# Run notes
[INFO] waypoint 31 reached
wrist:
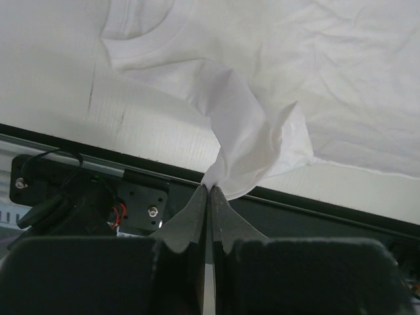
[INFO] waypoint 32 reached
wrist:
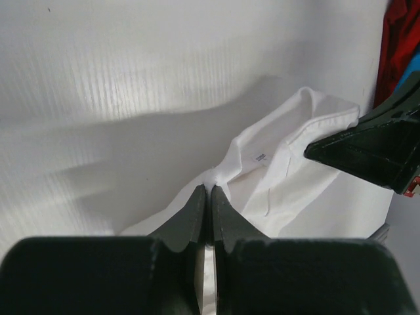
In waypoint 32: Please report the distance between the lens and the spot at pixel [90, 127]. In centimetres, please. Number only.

18.8

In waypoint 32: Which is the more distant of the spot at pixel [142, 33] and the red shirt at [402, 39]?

red shirt at [402, 39]

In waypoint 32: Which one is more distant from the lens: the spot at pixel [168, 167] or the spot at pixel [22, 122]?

spot at pixel [168, 167]

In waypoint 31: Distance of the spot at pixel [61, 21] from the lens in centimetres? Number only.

27.3

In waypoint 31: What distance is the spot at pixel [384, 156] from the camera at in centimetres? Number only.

38.1

